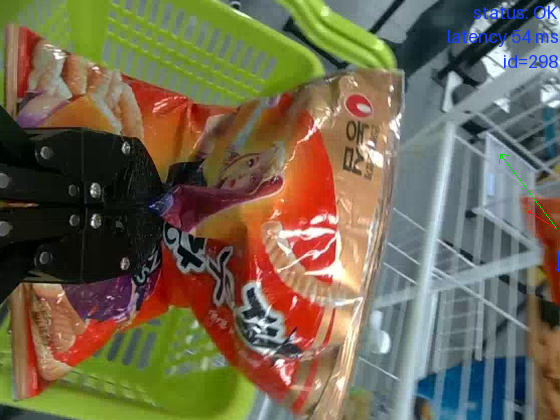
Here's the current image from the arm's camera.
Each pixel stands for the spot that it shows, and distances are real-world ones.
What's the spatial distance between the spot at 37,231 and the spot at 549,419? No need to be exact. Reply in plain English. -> The 3D distance between the spot at 37,231 and the spot at 549,419 comes to 0.36 m.
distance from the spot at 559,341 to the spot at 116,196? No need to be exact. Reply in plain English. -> The distance of the spot at 559,341 from the spot at 116,196 is about 0.35 m.
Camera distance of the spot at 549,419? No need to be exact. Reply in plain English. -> Seen from the camera, the spot at 549,419 lies at a depth of 0.29 m.
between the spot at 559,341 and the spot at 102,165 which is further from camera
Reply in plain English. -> Comparing the spot at 102,165 and the spot at 559,341, the more distant object is the spot at 559,341.
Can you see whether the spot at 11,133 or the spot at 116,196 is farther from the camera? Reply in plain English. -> For the spot at 11,133 versus the spot at 116,196, the deeper object is the spot at 116,196.
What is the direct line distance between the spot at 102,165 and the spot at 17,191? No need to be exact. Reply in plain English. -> As the crow flies, the spot at 102,165 to the spot at 17,191 is 0.03 m.
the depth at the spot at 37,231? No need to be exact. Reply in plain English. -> The distance between the lens and the spot at 37,231 is 0.11 m.
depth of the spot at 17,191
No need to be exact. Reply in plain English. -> The camera is separated from the spot at 17,191 by 0.10 m.
